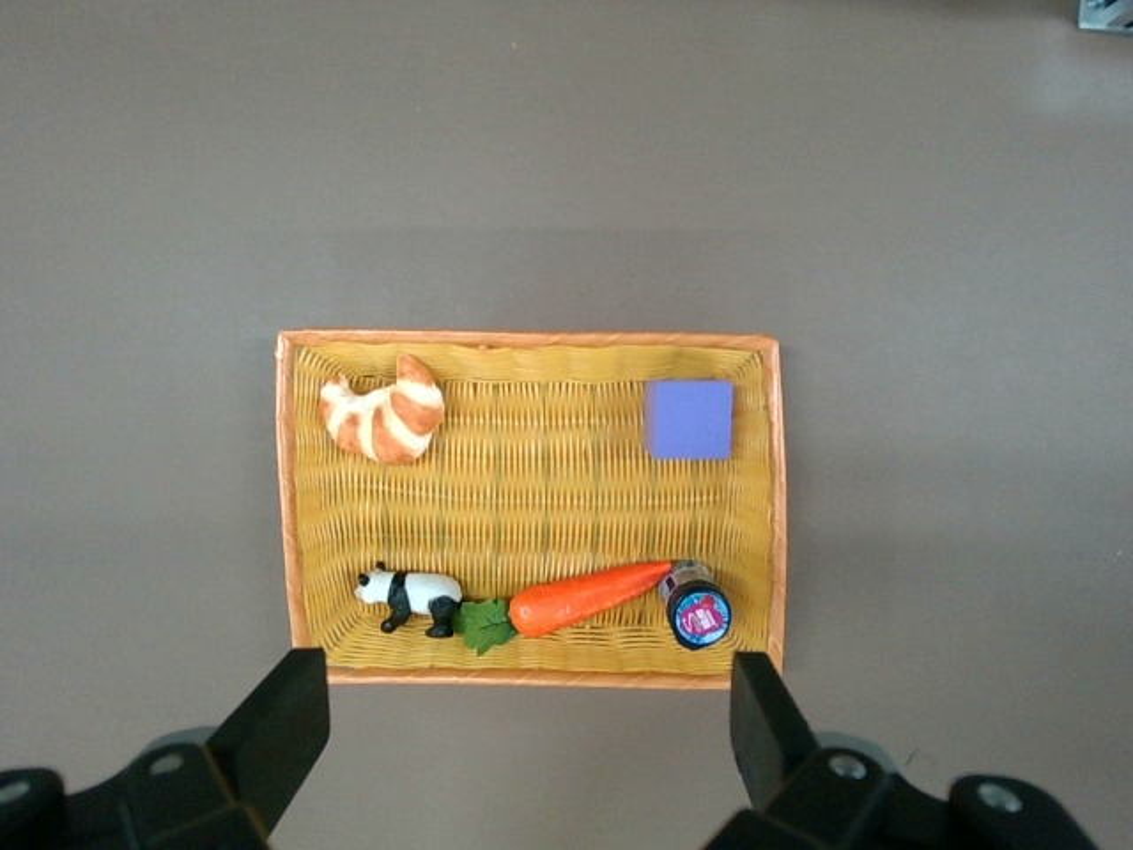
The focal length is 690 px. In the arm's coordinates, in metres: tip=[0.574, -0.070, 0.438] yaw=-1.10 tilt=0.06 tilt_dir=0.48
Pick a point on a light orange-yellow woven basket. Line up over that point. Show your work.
Light orange-yellow woven basket: at (537, 486)
Going straight down, the gripper lands at: (562, 490)
Gap right in the picture ~ -0.022 m
Gap up in the picture ~ 0.003 m
Picture right, in the arm's axes = (cos(yaw), sin(yaw)) = (cos(-1.10), sin(-1.10)) = (0.454, -0.891)
Picture up, in the arm's axes = (-sin(yaw), cos(yaw)) = (0.891, 0.454)
Move = gap right * picture right + gap up * picture up = -0.022 * (0.454, -0.891) + 0.003 * (0.891, 0.454) = (-0.007, 0.021) m
Target = tip + move = (0.574, -0.070) + (-0.007, 0.021) = (0.567, -0.049) m
Distance to move = sqrt((-0.007)**2 + 0.021**2) = 0.022 m
Lined up before moving (within 0.02 m)? 0.022 >= 0.02, so no
